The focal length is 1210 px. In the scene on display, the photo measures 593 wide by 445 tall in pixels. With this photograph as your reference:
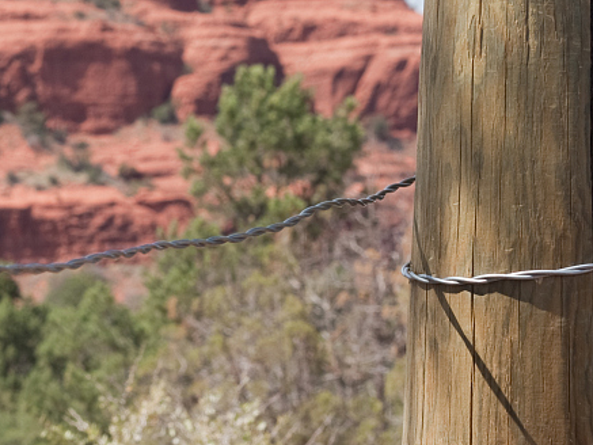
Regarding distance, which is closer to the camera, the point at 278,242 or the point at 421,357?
the point at 421,357

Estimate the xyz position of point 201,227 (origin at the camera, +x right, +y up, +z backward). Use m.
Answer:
(-1.24, -0.06, -15.74)

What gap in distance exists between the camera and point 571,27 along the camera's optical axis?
69.2 inches

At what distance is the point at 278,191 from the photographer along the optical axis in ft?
54.2

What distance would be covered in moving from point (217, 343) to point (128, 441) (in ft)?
13.4

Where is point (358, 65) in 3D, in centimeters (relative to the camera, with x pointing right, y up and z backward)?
(372, 945, -7329)

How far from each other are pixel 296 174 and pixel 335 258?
3226 millimetres

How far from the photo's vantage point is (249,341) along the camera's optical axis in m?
11.4

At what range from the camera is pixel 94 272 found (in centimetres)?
4518

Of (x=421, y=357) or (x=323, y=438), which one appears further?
(x=323, y=438)

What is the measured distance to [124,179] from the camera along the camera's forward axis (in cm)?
6176

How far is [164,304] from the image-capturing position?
53.0ft

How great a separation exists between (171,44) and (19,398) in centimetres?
4966

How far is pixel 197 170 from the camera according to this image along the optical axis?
16.9 meters

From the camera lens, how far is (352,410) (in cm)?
1081

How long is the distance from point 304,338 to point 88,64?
56719mm

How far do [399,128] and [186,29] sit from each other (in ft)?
45.9

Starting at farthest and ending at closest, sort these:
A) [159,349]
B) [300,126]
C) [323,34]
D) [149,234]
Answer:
[323,34], [149,234], [300,126], [159,349]

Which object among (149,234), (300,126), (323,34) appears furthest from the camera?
(323,34)

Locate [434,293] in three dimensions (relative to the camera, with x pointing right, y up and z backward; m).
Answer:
(0.20, -0.10, -1.85)

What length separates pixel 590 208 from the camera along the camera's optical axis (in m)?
1.78

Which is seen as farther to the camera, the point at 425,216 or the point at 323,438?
the point at 323,438

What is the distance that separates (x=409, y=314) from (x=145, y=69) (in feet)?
219
